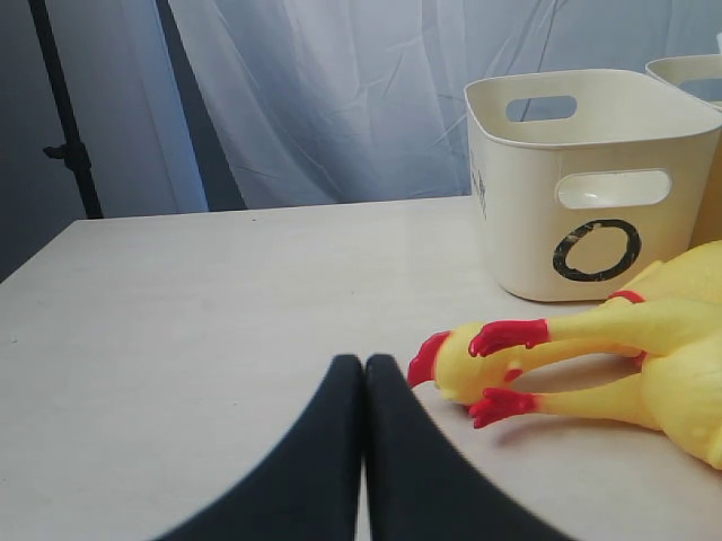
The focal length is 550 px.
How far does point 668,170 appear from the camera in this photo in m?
0.405

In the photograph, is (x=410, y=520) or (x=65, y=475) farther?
(x=65, y=475)

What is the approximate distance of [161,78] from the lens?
0.984 m

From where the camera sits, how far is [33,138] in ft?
3.562

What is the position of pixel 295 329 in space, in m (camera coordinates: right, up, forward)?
(-0.056, -0.073, 0.477)

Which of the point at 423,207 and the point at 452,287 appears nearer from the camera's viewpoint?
the point at 452,287

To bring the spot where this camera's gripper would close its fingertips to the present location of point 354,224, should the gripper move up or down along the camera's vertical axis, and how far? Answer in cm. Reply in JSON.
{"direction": "up", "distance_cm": 5.6}

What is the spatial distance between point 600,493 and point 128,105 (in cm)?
101.1

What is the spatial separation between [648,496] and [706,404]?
62mm

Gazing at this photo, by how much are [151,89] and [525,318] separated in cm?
82.9

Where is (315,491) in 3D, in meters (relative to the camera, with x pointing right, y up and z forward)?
(-0.005, -0.030, 0.068)

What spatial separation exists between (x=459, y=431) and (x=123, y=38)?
2.997 feet

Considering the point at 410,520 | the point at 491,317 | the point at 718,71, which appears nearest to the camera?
the point at 410,520

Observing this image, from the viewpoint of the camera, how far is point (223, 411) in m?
0.397

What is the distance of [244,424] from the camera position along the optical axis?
0.384m

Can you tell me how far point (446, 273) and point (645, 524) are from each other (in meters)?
0.279

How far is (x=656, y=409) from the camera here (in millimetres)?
324

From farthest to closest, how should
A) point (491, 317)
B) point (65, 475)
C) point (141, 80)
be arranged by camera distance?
point (141, 80) → point (491, 317) → point (65, 475)

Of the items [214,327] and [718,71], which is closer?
[214,327]

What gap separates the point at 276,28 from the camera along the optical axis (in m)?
0.796

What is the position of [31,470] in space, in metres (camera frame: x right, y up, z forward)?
(-0.213, -0.146, 0.364)

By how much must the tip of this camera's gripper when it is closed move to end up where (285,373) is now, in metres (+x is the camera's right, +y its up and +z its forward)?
(-0.058, -0.067, 0.307)

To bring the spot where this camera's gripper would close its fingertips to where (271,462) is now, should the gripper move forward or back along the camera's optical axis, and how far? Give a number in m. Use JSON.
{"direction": "back", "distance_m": 0.043}

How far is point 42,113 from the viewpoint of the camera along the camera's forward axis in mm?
1058

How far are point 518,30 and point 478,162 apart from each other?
0.337 meters

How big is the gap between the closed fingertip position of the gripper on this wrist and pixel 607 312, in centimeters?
24.9

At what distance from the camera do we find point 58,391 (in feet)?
1.416
